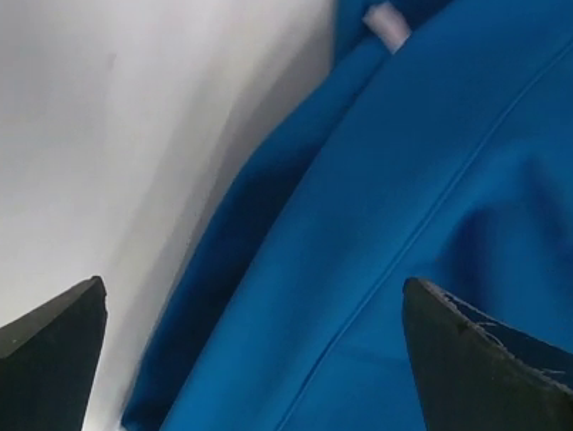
Input: Depth estimate for the spot at [125, 22], please. [cm]
Output: 18.4
Input: Depth estimate for the spot at [179, 350], please. [cm]
Output: 21.5
Input: Depth estimate for the spot at [302, 246], please. [cm]
Output: 19.2
Input: Depth estimate for the spot at [518, 49], please. [cm]
Output: 20.4
Input: Depth estimate for the spot at [541, 108], please. [cm]
Output: 19.7
Input: Depth estimate for the spot at [297, 239], please. [cm]
Output: 19.3
Input: Estimate the distance from the camera to the spot at [394, 421]. [cm]
Output: 22.5
